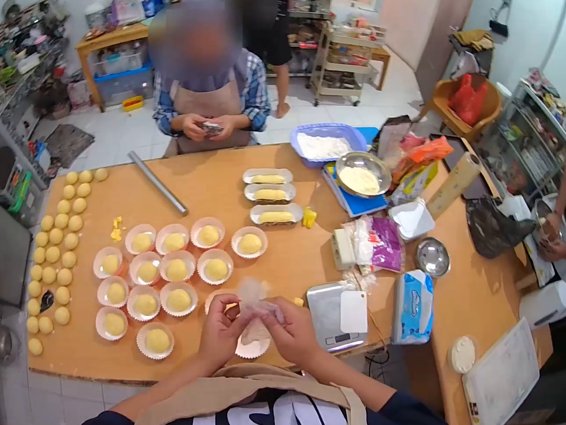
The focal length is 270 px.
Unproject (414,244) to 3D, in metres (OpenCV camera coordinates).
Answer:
(0.415, 0.100, 0.772)

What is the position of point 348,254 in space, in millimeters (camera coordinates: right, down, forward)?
(172, 108, 686)

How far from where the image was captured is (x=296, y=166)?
0.904m

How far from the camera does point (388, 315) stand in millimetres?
666

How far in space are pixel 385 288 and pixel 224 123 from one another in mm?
704

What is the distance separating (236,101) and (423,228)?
0.753 meters

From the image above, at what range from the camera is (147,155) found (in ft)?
6.264

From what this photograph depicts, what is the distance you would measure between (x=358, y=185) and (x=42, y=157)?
2.241m

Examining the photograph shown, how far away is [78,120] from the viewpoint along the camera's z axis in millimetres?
1885

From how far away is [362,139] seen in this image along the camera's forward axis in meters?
0.896

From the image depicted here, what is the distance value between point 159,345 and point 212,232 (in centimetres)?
33.7

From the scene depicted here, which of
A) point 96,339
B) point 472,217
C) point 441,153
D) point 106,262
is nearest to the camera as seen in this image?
point 96,339

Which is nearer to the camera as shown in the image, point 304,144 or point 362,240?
point 362,240

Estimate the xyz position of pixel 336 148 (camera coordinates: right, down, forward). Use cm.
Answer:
(19.0, -21.8, 90.6)

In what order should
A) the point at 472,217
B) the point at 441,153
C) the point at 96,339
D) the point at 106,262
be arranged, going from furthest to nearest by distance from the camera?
1. the point at 472,217
2. the point at 441,153
3. the point at 106,262
4. the point at 96,339

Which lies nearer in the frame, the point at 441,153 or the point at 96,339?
the point at 96,339

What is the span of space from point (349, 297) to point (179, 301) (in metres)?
0.432

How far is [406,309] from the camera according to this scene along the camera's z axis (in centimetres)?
61.6

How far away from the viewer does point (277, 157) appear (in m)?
0.910

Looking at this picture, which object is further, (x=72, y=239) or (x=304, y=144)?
(x=304, y=144)

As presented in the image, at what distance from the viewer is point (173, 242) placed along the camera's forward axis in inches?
27.23

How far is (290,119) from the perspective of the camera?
2.067m

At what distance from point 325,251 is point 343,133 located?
47.5 cm
